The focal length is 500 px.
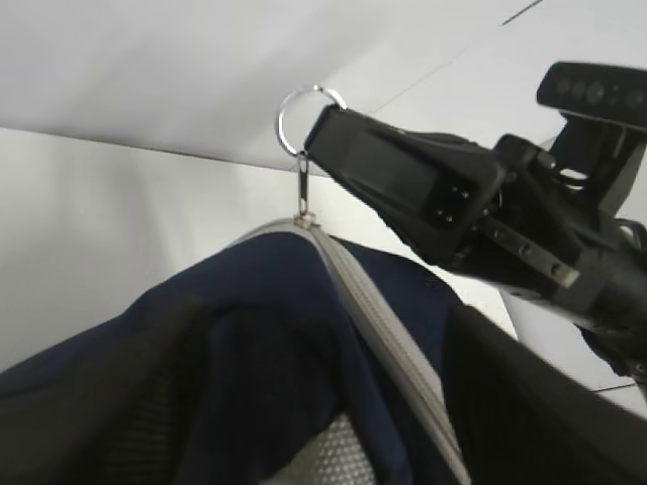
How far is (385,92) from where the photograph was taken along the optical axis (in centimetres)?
43.5

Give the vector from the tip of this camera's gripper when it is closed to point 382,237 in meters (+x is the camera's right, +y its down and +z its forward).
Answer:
(0.068, -0.016, 0.474)

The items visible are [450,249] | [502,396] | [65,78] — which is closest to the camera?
[502,396]

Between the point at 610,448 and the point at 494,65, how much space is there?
438 millimetres

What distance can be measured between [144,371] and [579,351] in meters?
0.737

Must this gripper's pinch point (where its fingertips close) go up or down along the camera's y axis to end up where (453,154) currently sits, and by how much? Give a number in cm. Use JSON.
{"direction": "up", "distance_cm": 6.2}

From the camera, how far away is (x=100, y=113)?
1.117 feet

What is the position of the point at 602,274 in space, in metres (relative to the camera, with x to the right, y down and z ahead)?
(0.120, 0.021, 0.216)

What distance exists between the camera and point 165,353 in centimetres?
8.9

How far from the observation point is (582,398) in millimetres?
79

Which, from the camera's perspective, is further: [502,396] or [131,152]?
[131,152]

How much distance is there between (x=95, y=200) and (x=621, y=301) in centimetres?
31.0

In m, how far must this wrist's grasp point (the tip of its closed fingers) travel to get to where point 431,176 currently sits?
0.117

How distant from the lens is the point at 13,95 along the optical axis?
296 millimetres

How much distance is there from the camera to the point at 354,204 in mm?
582

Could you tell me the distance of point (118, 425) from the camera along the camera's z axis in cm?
6.9

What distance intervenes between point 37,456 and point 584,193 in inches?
9.31

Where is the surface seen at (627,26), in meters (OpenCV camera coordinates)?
(0.281, -0.184, 0.463)

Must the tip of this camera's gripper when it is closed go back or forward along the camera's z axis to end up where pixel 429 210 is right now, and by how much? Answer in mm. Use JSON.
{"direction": "forward", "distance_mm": 97}

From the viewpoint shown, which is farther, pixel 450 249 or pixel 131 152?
pixel 131 152

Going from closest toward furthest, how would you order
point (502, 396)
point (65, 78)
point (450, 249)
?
point (502, 396) → point (450, 249) → point (65, 78)

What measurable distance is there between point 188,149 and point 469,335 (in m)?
0.361

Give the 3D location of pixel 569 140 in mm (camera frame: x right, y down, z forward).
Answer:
(122, -42, 248)

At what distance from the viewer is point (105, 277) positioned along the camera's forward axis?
317 millimetres

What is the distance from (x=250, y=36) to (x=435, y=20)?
13.7 centimetres

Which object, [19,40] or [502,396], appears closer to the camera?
[502,396]

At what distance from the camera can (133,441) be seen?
0.246 feet
